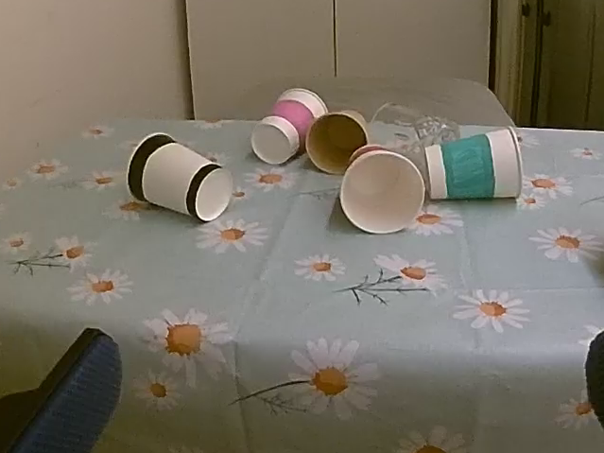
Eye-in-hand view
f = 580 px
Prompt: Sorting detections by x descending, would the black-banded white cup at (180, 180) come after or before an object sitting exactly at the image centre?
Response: after

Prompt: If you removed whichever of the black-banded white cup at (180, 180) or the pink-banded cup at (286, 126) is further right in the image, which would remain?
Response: the black-banded white cup

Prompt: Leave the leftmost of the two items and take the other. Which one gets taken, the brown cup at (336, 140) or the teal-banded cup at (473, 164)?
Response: the teal-banded cup

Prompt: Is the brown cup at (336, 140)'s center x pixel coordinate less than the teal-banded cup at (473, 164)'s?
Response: yes

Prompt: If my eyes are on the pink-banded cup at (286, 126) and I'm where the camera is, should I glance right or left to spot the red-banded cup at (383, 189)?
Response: right

